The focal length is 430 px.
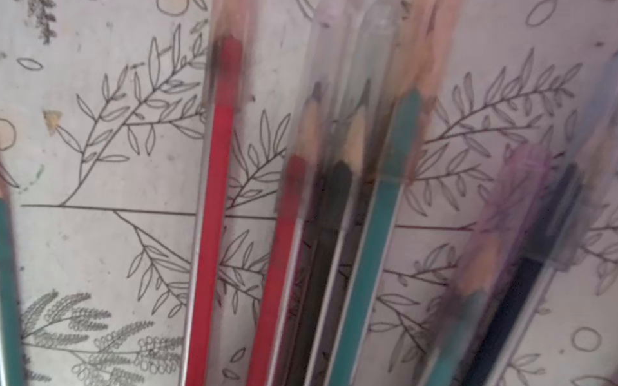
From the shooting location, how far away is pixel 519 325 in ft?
0.36

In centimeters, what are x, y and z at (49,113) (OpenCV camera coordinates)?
(-6.8, -2.0, 10.7)

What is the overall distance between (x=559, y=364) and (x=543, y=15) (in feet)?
0.26

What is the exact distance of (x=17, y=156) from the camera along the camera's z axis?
10.5cm

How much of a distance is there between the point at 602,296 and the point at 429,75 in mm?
65

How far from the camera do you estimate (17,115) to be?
4.16 inches

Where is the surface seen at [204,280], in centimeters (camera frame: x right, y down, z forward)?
(-2.7, 2.1, 10.8)

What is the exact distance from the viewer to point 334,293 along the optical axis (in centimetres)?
11.1

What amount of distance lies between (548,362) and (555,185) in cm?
4.1

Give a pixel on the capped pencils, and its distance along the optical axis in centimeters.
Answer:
(374, 254), 10.9 centimeters

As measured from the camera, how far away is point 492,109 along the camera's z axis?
11.9 cm

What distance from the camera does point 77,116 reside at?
0.11 metres

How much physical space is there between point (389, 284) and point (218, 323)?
0.148ft

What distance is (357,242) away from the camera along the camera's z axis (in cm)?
11.2

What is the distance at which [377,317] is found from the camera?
11.6 cm
